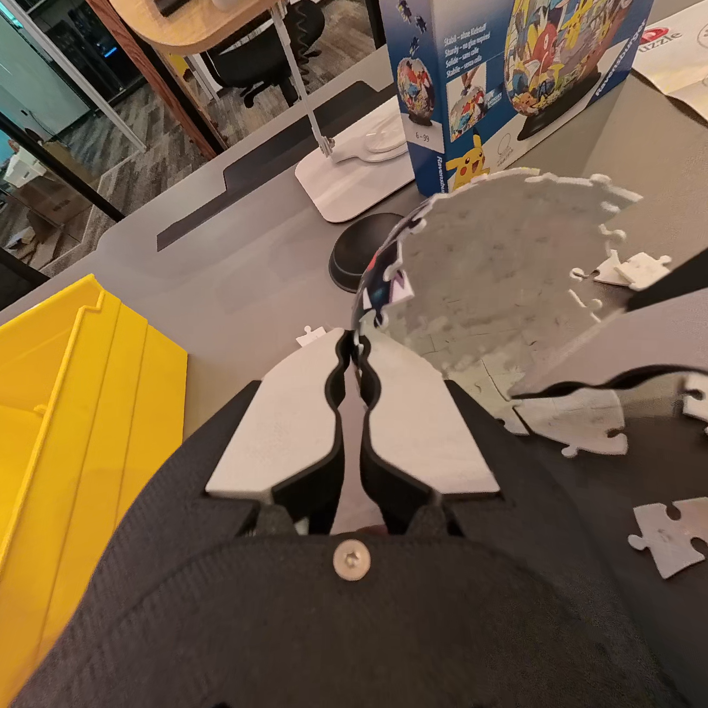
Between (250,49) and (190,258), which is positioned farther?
(250,49)

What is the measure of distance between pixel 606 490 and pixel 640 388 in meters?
0.057

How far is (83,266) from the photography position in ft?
1.697

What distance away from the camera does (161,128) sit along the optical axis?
3.285 m

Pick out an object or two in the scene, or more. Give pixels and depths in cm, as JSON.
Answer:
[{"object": "black office chair", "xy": [264, 65], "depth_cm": 127.0}, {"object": "half-built puzzle ball", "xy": [498, 276], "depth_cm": 16.2}]

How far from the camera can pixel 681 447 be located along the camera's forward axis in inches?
5.53

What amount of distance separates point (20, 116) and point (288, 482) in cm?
682.0

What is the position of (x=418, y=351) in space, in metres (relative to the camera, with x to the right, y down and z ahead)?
(0.041, -0.001, 0.186)

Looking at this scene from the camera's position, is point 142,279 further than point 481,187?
Yes

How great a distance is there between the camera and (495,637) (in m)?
0.041

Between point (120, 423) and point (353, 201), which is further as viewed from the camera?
point (353, 201)

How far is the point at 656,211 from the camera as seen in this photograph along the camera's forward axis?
19.7 cm

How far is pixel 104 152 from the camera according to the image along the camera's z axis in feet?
12.117

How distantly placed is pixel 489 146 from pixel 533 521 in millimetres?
276

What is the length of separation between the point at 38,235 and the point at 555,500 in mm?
4428

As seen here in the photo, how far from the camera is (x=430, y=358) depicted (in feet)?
0.620

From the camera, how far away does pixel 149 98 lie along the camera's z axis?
4086 millimetres

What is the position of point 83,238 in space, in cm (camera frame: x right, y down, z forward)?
(-234.6, -100.1, 258.0)
